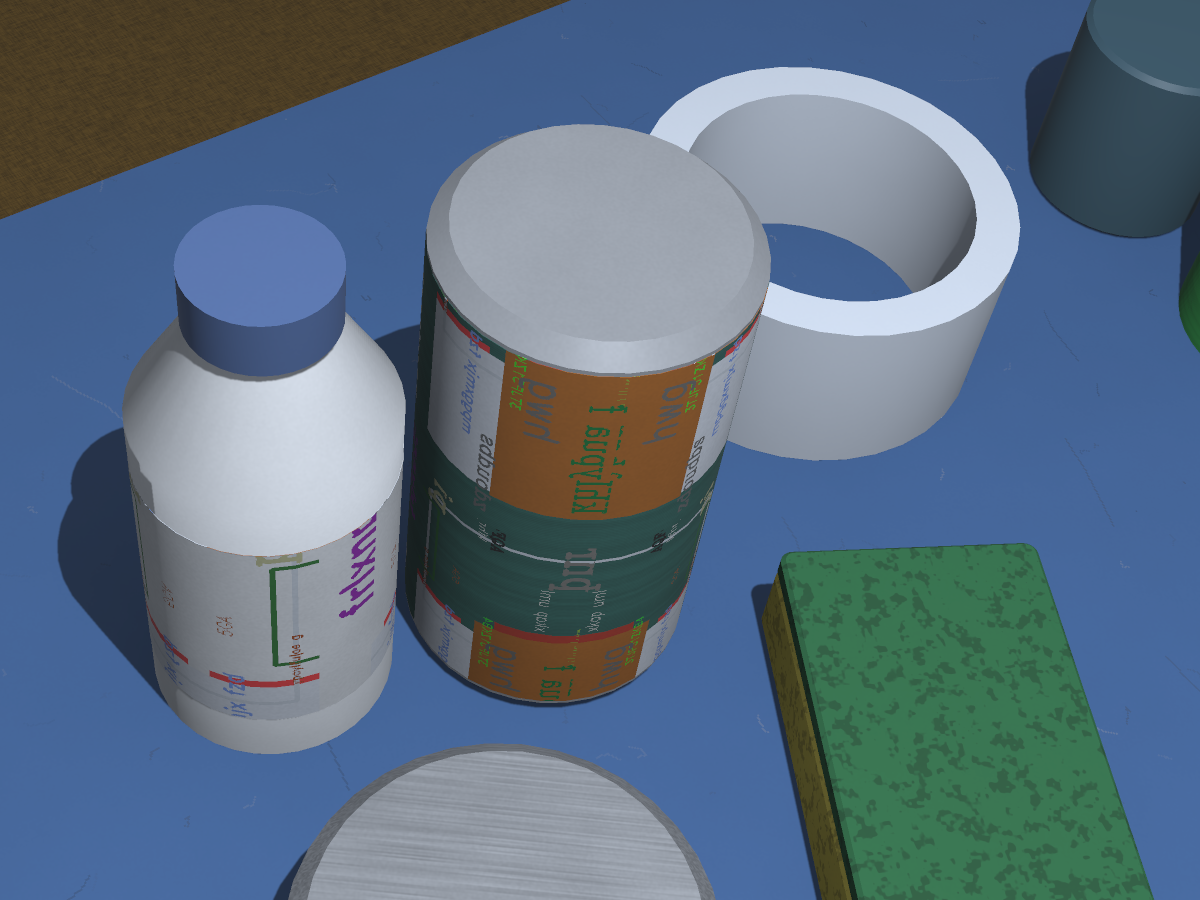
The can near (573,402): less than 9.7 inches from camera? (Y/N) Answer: N
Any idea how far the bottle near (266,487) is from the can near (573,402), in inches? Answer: Between the bottle near (266,487) and the can near (573,402), the distance is 2.3 inches.
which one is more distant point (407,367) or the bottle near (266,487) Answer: Between point (407,367) and the bottle near (266,487), the object deeper in the scene is point (407,367).
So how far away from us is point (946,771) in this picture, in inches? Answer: Point (946,771) sits 15.5 inches from the camera.
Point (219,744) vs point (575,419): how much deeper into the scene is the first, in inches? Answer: The distance from the camera to point (219,744) minus the distance to point (575,419) comes out to 2.6 inches.
